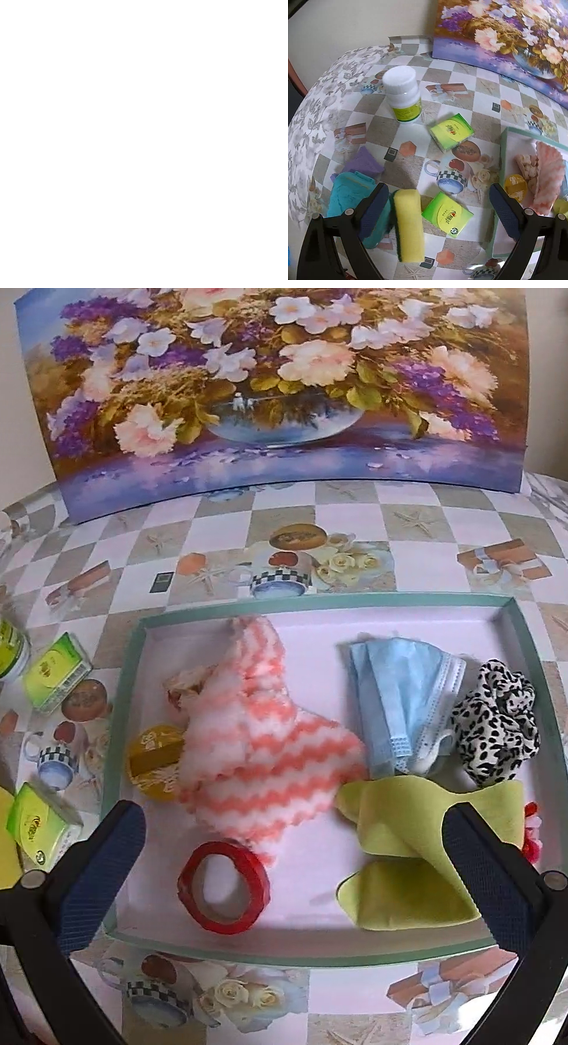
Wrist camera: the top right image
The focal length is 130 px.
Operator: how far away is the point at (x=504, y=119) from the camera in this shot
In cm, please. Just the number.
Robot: 25.3
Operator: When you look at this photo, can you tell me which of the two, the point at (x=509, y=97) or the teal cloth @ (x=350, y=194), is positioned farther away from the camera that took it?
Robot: point at (x=509, y=97)
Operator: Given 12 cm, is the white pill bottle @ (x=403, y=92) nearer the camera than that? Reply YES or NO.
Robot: NO.
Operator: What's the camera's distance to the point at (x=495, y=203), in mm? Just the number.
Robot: 91
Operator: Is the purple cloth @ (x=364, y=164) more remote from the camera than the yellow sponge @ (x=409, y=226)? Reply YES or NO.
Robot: YES.
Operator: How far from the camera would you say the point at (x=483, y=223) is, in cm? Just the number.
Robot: 17.3
